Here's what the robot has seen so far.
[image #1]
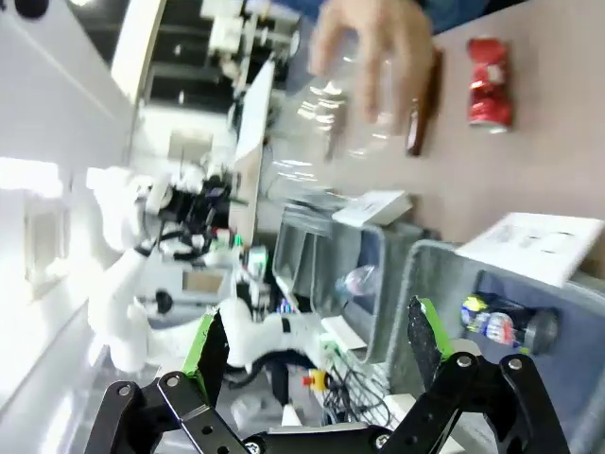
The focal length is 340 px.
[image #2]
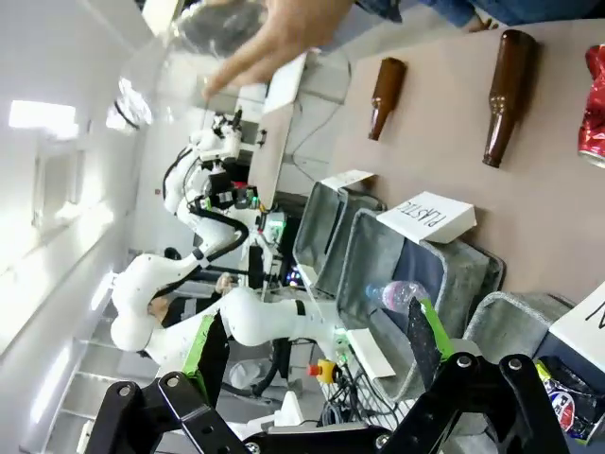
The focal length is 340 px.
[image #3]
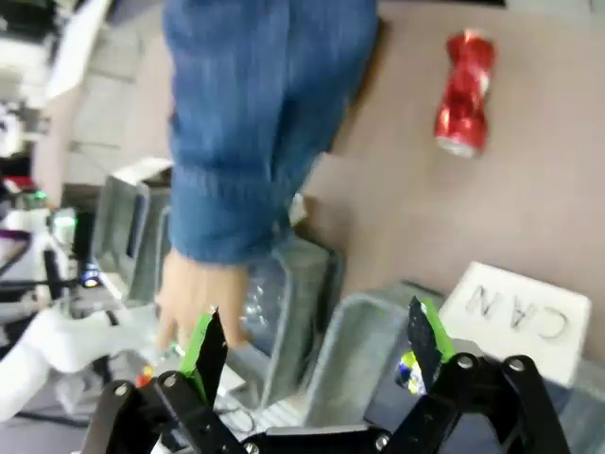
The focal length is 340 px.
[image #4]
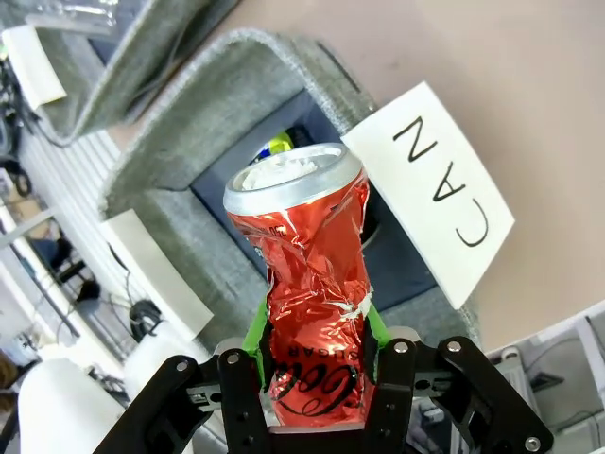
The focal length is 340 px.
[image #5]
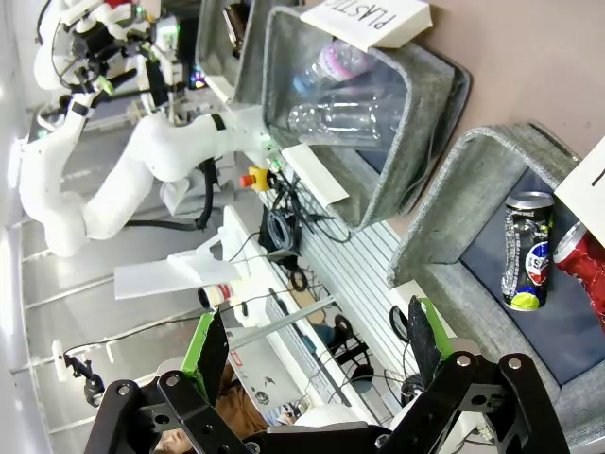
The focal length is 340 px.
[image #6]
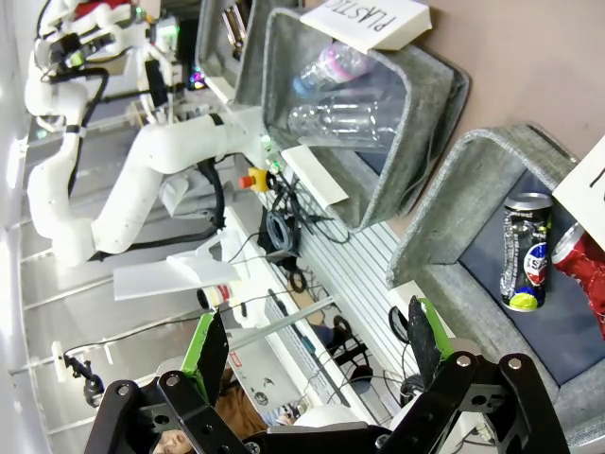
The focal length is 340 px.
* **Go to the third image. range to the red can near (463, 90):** 28.9 cm.
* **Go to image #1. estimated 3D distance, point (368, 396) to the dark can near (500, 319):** 60.8 cm.
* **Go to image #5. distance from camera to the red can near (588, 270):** 21.8 cm.
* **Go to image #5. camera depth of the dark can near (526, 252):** 27.5 cm.
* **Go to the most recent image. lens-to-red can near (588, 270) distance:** 21.9 cm.
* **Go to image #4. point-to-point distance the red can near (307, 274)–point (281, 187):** 3.1 cm.
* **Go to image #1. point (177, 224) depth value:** 65.3 cm.
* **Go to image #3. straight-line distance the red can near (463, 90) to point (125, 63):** 267.3 cm.
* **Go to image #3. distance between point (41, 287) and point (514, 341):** 178.7 cm.
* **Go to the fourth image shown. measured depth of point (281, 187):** 11.0 cm.
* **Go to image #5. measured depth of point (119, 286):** 82.9 cm.
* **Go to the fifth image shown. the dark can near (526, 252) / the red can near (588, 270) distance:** 6.7 cm.
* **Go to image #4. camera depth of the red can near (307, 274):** 11.7 cm.
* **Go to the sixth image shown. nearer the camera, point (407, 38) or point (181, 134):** Point (407, 38).
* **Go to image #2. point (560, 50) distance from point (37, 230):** 286.2 cm.
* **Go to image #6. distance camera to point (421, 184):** 38.3 cm.
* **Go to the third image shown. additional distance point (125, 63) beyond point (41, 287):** 86.5 cm.
